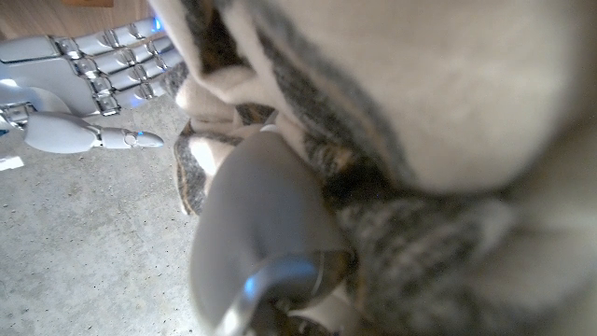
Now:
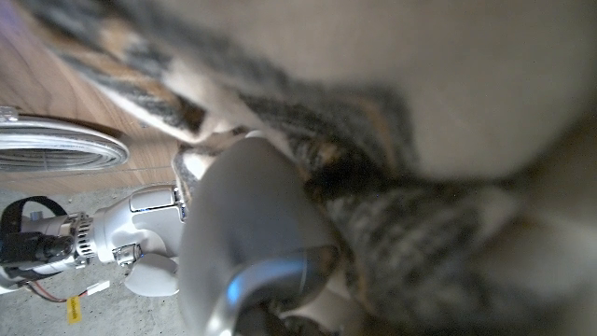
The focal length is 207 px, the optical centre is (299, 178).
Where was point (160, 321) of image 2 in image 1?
[148, 238]
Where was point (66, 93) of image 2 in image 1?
out of view
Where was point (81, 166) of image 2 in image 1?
out of view
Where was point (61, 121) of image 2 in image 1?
out of view
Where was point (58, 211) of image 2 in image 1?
out of view
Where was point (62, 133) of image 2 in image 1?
out of view
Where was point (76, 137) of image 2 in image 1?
out of view
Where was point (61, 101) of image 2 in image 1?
out of view
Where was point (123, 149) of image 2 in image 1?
out of view
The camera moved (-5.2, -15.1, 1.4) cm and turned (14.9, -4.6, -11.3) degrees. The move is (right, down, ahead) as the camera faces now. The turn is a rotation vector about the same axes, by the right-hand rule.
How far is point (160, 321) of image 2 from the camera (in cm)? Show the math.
In image 1: (148, 238)
Lens distortion: small, but non-square pixels can throw off triangulation
Depth ≈ 64.5 cm
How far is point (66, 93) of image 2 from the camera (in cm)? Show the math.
In image 1: out of view, so can't triangulate
Depth ≈ 18.8 cm
